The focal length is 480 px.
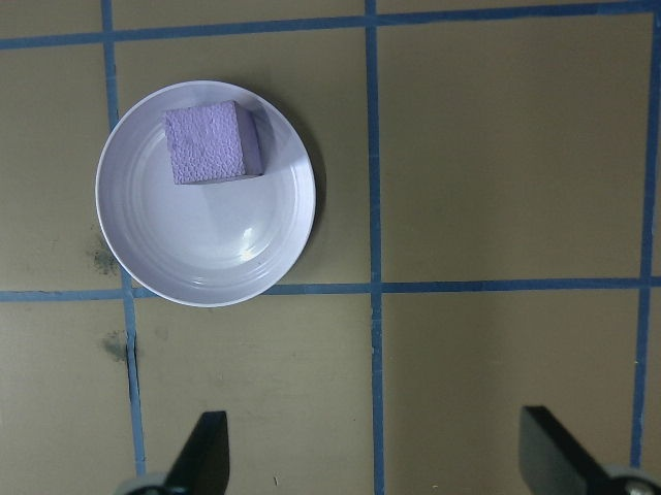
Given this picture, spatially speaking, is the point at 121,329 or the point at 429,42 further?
the point at 121,329

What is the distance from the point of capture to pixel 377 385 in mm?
458

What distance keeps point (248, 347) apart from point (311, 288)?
86 millimetres

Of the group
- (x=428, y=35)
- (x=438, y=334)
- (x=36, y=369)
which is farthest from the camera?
(x=36, y=369)

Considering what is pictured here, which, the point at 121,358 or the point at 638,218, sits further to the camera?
the point at 121,358

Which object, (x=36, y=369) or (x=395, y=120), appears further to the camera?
(x=36, y=369)

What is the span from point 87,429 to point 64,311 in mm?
124

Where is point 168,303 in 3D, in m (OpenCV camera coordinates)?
(-0.163, 0.058, 0.465)

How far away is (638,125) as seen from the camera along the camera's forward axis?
1.361 ft

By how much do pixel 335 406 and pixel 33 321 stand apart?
1.029 feet

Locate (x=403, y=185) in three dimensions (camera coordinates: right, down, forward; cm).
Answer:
(6.1, -5.4, 43.5)

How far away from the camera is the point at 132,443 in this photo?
485mm

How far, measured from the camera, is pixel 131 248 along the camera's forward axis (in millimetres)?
445

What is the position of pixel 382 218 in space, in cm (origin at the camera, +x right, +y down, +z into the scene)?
(4.3, -2.4, 44.0)

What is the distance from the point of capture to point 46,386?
48.5 cm

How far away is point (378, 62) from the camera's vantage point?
0.425m

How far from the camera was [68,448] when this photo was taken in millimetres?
491

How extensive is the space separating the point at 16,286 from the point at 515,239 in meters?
0.487

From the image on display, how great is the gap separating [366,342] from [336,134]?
197 millimetres

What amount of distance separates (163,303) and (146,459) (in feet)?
0.542

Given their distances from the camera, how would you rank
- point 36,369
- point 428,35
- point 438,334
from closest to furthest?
point 428,35, point 438,334, point 36,369

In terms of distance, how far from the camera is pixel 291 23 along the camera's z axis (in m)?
0.426

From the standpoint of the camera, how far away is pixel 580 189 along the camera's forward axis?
1.392ft
